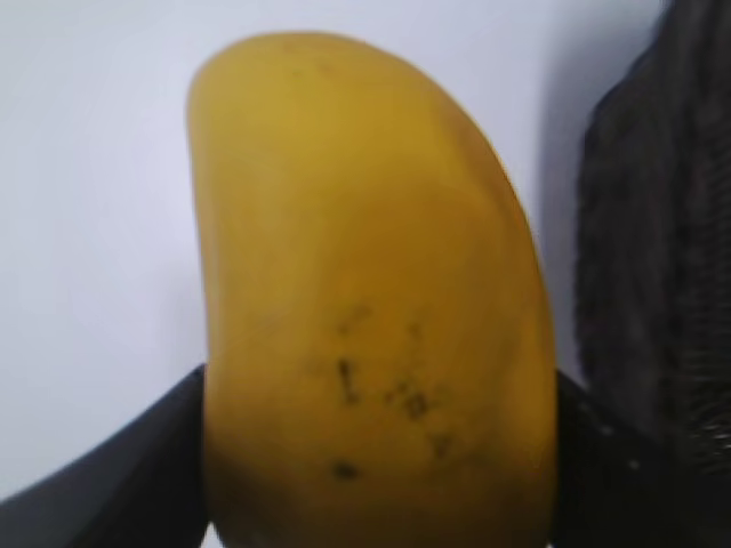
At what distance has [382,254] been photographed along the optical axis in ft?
0.262

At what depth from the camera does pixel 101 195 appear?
19.9 cm

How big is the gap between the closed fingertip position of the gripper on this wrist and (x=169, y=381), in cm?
11.3

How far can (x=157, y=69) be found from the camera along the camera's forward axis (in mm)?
198

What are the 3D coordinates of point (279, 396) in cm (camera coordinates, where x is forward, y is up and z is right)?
(8.1, -2.0, -1.3)

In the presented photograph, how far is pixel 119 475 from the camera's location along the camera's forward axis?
0.254 ft

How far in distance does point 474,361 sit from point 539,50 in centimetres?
16.4

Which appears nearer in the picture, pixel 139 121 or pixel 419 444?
pixel 419 444

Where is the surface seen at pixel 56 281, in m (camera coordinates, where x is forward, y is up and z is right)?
(0.200, -0.008, -0.110)

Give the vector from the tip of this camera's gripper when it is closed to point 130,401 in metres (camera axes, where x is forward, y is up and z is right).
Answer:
(0.084, -0.019, -0.088)

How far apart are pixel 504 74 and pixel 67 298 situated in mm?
177

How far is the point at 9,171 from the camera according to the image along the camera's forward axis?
0.196m

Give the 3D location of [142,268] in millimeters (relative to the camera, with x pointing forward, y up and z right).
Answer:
(202, -4, -81)

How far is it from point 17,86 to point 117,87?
0.033m

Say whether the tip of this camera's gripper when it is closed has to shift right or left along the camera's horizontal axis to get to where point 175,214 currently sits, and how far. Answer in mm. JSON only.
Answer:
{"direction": "left", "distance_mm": 71}

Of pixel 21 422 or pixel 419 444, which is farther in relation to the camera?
pixel 21 422

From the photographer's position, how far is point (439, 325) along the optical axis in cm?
8.1

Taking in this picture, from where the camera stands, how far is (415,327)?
0.264ft

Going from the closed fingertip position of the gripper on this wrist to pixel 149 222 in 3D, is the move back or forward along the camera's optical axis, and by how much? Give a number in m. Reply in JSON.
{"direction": "forward", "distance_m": 0.080}

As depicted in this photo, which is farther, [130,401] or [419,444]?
[130,401]

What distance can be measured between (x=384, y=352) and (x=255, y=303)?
20 millimetres

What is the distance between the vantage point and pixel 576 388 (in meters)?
0.106

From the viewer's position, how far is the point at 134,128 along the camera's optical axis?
19.9 centimetres

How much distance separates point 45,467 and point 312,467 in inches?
6.58

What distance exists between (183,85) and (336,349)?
0.154m
